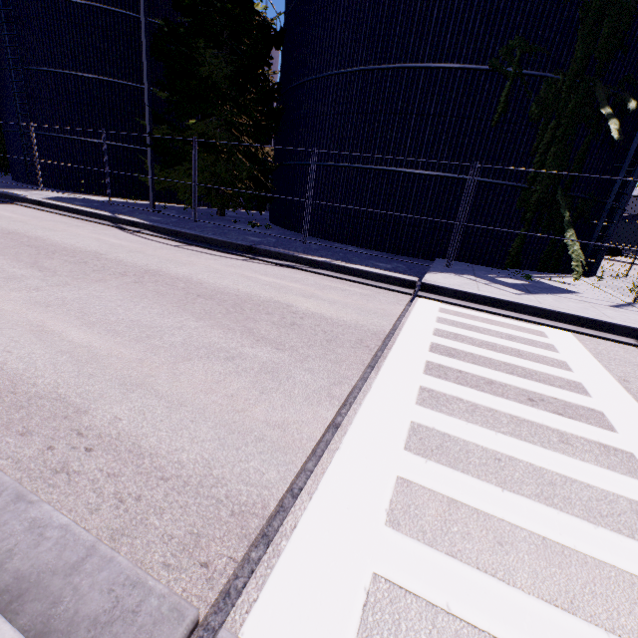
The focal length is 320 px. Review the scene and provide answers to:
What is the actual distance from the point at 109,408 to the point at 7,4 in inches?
1038

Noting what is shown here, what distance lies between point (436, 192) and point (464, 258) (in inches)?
103

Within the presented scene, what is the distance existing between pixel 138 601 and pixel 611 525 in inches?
110

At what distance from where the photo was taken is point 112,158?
18.6 meters

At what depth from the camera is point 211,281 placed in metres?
6.05

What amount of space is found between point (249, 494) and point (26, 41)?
2634 cm

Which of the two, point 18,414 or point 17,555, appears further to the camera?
point 18,414

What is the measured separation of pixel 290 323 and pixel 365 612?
11.4 ft

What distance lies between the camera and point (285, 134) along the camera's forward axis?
49.0ft

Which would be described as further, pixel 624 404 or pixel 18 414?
pixel 624 404

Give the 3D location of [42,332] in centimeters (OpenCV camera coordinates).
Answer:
(-298, 14, 343)

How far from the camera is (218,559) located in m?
1.59

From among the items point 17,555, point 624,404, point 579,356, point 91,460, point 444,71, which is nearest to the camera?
point 17,555

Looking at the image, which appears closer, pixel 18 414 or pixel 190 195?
pixel 18 414

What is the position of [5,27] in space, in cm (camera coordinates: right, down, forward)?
(-1632, -1518, 1661)

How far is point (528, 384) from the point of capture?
3.84 metres

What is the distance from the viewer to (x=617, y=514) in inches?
86.0

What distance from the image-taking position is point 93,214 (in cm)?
1096

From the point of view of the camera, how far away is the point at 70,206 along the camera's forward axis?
37.1 feet

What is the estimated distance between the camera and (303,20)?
508 inches

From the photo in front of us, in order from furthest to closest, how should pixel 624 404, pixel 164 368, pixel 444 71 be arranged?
pixel 444 71, pixel 624 404, pixel 164 368

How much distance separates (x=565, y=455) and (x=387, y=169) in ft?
36.3

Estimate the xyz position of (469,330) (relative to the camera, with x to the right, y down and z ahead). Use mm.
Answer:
(2546, 195, 5414)
